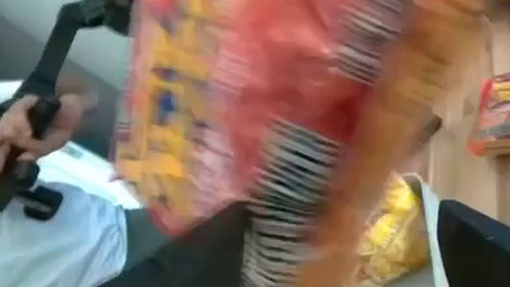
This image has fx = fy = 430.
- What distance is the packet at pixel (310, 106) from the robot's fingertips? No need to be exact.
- 0.03 metres
